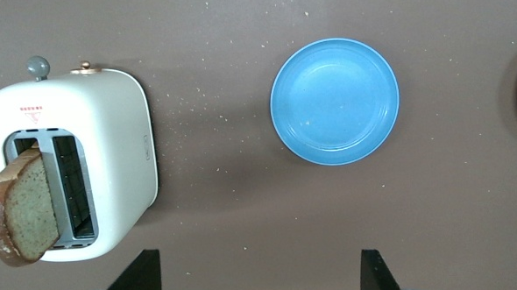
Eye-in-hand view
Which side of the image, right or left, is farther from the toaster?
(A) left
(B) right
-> (B)
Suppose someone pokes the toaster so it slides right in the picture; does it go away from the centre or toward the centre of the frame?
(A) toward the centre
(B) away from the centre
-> (A)
